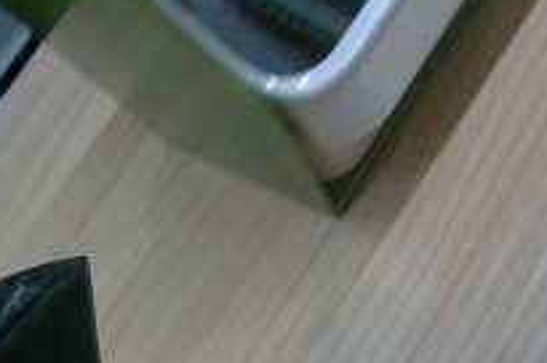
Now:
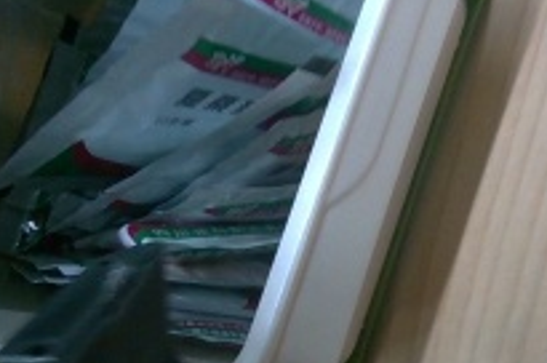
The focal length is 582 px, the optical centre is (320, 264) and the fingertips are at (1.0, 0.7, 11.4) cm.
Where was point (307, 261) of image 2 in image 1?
out of view
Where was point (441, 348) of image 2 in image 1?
[444, 170]
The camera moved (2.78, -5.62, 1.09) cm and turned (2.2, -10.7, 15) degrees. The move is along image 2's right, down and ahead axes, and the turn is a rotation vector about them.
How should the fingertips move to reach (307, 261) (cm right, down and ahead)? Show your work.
Same point in image 1: out of view, so can't triangulate
Estimated depth ≈ 10.7 cm
Right of the camera = (x - centre x) * depth / focal length = (307 - 320) * 10.7 / 582 = -0.2 cm
Down from the camera = (y - centre y) * depth / focal length = (261 - 264) * 10.7 / 582 = -0.1 cm
From the fingertips = (right, down, depth) - fingertips = (-0.2, -0.1, 10.7) - (1.0, 0.7, 11.4) = (-1.2, -0.8, -0.7) cm
Would the fingertips close on that exact spot? yes
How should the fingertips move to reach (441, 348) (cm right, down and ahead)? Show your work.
Same point in image 1: (444, 170)
Lens distortion: small
With the camera's turn undone = (444, 170) rotated by (-2.2, 10.7, -15) degrees = (533, 143)
Shift in y = 143 - 348 = -205 px
Pixels from centre = 143 - 264 = -121 px
Depth = (focal length * move down - pixels from centre * move ahead) / shift = (582 * (-5.62) - (-121) * 1.09) / (-205) = (-3270.84 - (-131.89)) / (-205) = -3138.95 / (-205) = 15.3 cm
Right of the camera = (x - centre x) * depth / focal length = (441 - 320) * 15.3 / 582 = 3.2 cm
Down from the camera = (y - centre y) * depth / focal length = (348 - 264) * 15.3 / 582 = 2.2 cm
From the fingertips = (right, down, depth) - fingertips = (3.2, 2.2, 15.3) - (1.0, 0.7, 11.4) = (2.2, 1.5, 3.9) cm
Would the fingertips close on that exact spot? no
